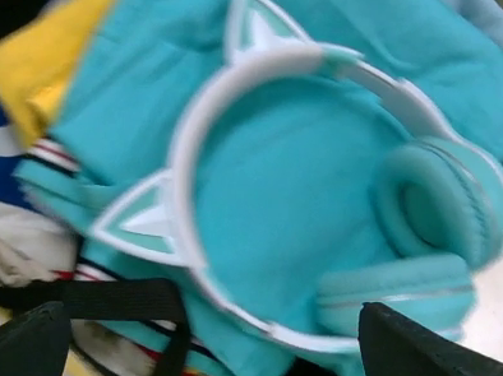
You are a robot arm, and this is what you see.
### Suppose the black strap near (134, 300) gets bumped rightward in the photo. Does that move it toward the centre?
yes

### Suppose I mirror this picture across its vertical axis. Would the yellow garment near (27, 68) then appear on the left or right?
right

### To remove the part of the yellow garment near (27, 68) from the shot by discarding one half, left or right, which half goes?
left

